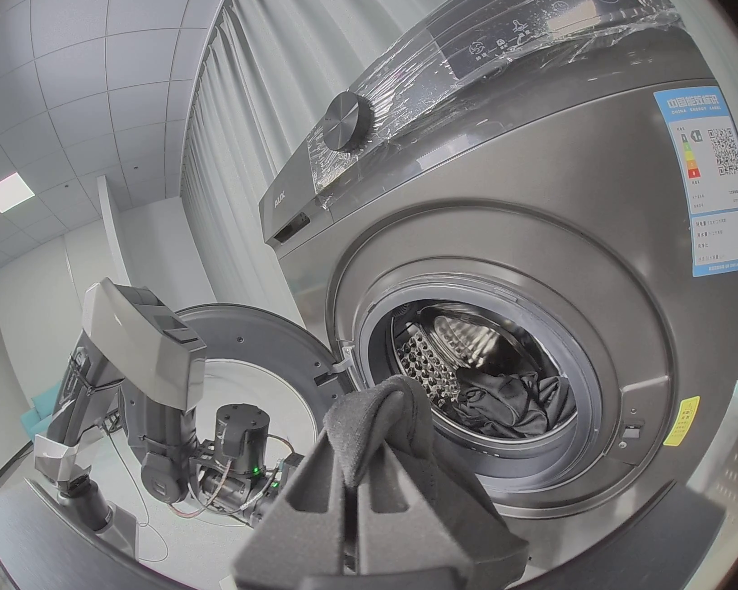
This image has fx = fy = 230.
Which lies at the greater depth: the point at 260,159 or the point at 545,257?
the point at 260,159

How much is the distance from the point at 241,199 to the point at 269,169 (millimetres)? No need to be exact.
approximately 565 millimetres

Q: distance between the point at 502,268 and the point at 338,155 (millimetres)? No need to be exact.
approximately 192 millimetres

300 millimetres: is the point at 502,268 farther than that from the camera?
no

In this image, is the point at 338,155 over 300 millimetres away from the camera?
no

Can you tell if the point at 269,169 is closer to the camera than the point at 483,342?
no

How far does the point at 241,199 lie from the point of view of this shot (millimetres)? No need to be exact.
approximately 1557 millimetres

